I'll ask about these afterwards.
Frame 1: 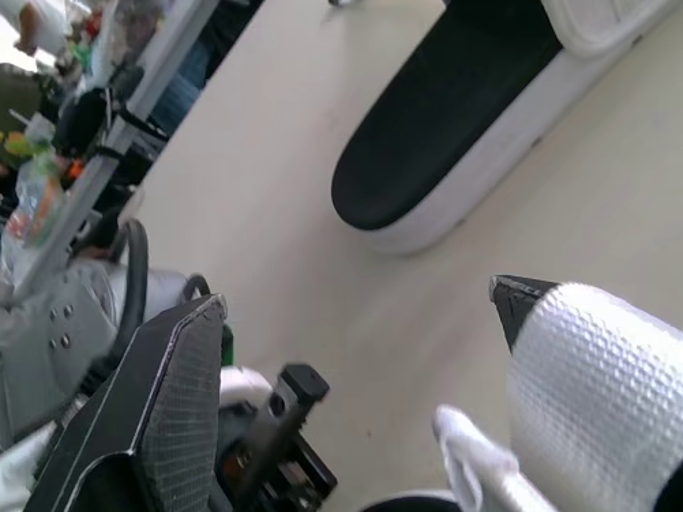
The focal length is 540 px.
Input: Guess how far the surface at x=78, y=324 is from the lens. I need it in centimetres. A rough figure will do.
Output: About 19 centimetres
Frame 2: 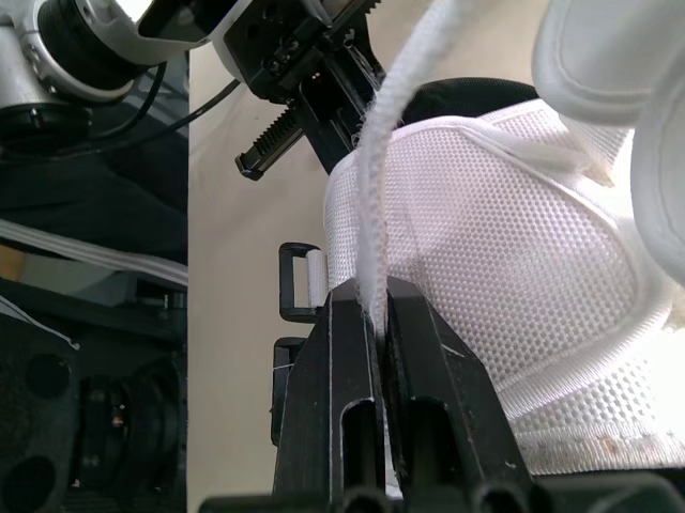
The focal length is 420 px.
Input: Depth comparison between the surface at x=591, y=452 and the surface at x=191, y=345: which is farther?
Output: The surface at x=191, y=345
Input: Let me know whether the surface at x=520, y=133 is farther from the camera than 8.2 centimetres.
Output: Yes
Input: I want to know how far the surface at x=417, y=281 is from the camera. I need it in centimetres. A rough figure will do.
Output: About 11 centimetres
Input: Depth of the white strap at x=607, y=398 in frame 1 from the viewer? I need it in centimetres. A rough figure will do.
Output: About 7 centimetres
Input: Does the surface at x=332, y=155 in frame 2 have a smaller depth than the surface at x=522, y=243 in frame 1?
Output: Yes
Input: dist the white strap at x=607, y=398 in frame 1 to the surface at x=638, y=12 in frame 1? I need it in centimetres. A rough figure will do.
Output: About 19 centimetres
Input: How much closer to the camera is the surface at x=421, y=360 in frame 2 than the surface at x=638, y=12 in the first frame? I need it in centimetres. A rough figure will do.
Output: 13 centimetres
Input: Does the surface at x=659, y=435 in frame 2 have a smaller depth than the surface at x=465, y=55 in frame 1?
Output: Yes
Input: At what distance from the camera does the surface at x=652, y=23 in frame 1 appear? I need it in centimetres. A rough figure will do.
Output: About 20 centimetres
